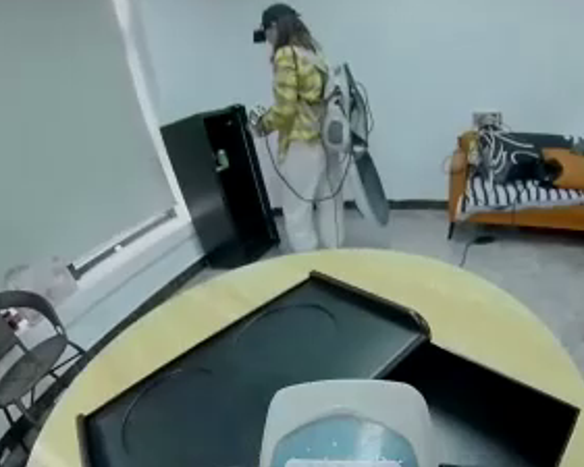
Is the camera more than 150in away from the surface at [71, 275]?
No
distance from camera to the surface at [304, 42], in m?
1.689m
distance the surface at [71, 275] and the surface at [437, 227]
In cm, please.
264.1cm
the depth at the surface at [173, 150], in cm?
232.9cm
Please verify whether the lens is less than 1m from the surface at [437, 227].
No
